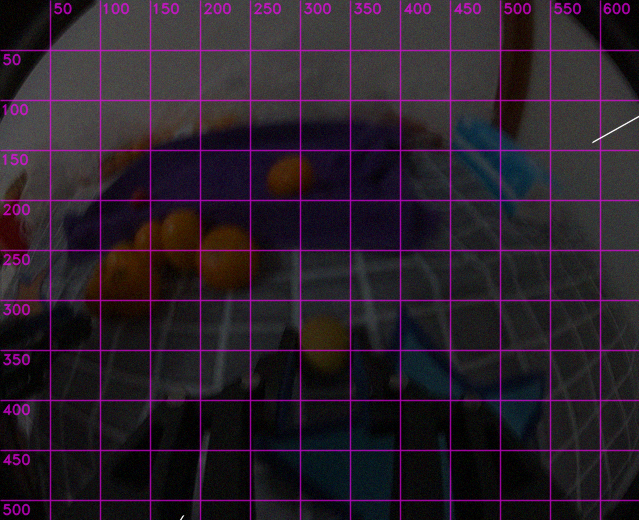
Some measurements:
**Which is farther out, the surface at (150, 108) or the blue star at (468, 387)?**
The surface at (150, 108) is the more distant one.

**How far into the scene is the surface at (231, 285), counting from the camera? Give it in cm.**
14.1 cm or so.

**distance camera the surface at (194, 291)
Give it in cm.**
The depth is 15.1 cm.

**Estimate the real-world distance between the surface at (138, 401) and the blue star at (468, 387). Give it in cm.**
Roughly 18.2 cm in a straight line.

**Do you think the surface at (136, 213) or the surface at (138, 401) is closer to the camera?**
The closer one is the surface at (138, 401).

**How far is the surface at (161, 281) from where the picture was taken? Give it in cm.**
Around 15.6 cm.

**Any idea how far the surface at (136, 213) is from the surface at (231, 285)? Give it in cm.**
Around 11.3 cm, point to point.

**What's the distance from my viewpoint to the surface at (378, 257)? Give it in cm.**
It's roughly 16.4 cm from the lens.

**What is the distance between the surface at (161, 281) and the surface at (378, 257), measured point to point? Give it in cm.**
Best guess: 16.0 cm.

